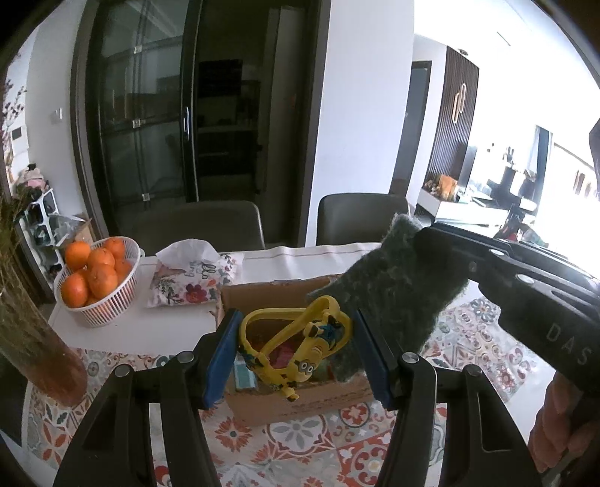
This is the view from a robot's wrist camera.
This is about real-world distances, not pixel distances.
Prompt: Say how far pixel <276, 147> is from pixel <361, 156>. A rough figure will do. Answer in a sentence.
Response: The real-world distance between pixel <276, 147> and pixel <361, 156> is approximately 56 cm.

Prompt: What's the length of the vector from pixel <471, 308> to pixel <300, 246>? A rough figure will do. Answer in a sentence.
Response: The segment joining pixel <471, 308> and pixel <300, 246> has a length of 126 cm.

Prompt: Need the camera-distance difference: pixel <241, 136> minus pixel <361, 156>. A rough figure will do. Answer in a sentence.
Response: The offset in depth of pixel <241, 136> relative to pixel <361, 156> is 129 cm.

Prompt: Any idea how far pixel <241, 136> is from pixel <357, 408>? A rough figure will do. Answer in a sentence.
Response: A string stretched from pixel <241, 136> to pixel <357, 408> would measure 303 cm.

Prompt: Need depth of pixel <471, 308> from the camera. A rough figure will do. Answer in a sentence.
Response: From the lens, pixel <471, 308> is about 47 cm away.

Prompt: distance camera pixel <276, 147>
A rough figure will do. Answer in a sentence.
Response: By my estimate, pixel <276, 147> is 141 cm from the camera.

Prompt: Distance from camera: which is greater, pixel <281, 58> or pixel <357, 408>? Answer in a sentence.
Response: Between pixel <281, 58> and pixel <357, 408>, the object deeper in the scene is pixel <281, 58>.

